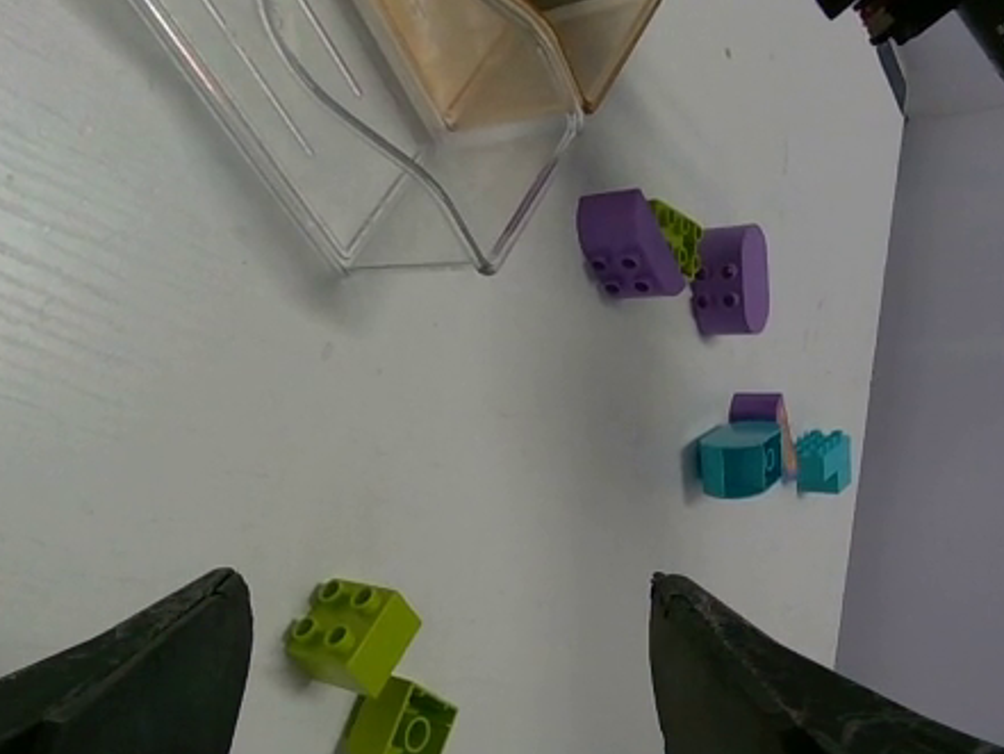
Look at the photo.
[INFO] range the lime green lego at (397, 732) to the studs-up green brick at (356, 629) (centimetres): 5.4
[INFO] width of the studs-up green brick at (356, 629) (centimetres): 3.6
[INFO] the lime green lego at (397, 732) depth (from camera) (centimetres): 32.7
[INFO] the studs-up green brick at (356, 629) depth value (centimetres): 29.5
